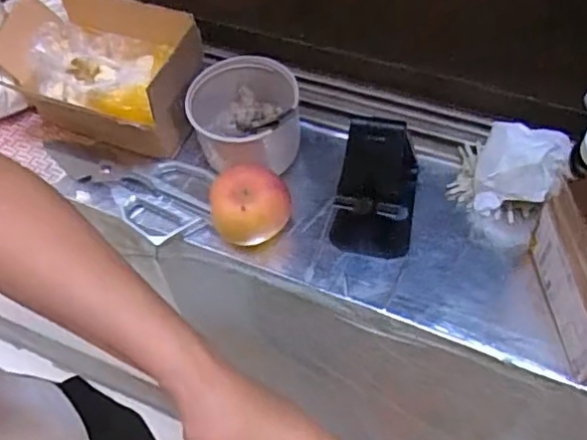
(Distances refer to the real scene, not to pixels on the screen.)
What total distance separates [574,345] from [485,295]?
8.3cm

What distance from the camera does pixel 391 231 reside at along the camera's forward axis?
1.901ft

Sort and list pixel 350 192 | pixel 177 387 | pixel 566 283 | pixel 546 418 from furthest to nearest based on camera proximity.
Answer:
pixel 546 418 → pixel 350 192 → pixel 566 283 → pixel 177 387

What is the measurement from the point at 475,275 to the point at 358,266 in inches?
4.09

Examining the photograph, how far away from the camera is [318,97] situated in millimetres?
655

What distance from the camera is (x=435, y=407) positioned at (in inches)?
39.86

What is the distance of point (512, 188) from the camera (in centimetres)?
54.3

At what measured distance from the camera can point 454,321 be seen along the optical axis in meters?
0.520

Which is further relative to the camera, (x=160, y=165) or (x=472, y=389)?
(x=472, y=389)

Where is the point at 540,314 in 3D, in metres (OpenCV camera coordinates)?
(0.217, 0.082, 0.532)

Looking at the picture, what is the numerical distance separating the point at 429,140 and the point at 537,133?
0.356 feet

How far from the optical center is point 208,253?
1.923ft

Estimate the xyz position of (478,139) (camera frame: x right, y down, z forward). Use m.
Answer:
(0.182, -0.079, 0.597)

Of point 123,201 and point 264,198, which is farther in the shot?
point 123,201

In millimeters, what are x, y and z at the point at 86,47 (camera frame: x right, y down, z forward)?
(-226, -188, 662)

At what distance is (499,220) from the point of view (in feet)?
1.864

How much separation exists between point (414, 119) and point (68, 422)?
425mm

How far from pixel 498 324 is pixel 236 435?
277 mm

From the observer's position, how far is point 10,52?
63.3 centimetres

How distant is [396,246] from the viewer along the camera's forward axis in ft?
1.881

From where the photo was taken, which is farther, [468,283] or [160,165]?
[160,165]

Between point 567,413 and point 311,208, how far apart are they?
59.7cm

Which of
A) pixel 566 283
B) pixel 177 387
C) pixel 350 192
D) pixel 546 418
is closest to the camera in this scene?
pixel 177 387
